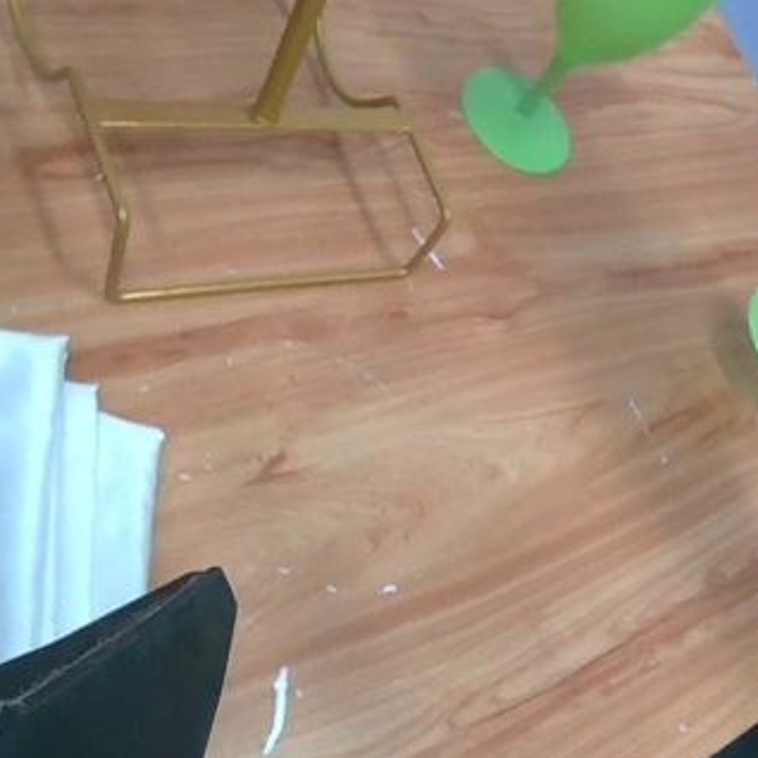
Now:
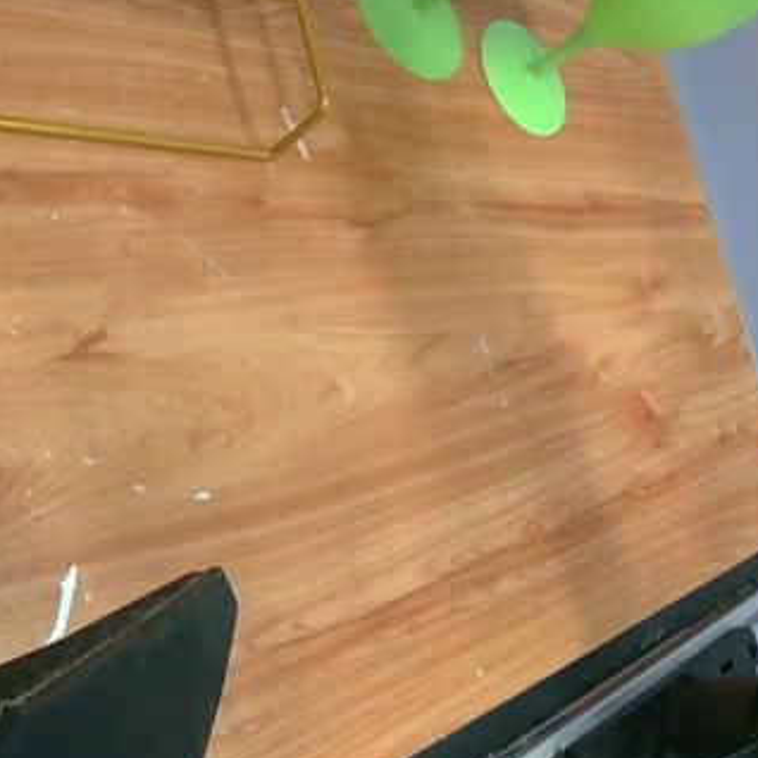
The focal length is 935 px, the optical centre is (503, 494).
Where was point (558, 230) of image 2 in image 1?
[691, 285]
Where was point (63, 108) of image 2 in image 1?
[225, 268]
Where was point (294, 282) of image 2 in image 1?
[445, 380]
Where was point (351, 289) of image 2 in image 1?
[499, 377]
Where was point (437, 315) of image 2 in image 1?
[584, 387]
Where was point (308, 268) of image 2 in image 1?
[456, 365]
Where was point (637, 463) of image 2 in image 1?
out of view
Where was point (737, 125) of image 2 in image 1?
out of view
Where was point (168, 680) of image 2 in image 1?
on the gripper
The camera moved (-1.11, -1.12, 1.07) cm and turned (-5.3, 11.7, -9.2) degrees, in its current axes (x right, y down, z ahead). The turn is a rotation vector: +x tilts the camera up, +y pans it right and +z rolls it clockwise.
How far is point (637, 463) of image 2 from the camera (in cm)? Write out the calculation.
Same point in image 1: out of view, so can't triangulate
Depth by eye: about 58.6 cm
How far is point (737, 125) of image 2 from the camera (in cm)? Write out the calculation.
Same point in image 1: out of view, so can't triangulate
Depth by eye: about 75.8 cm
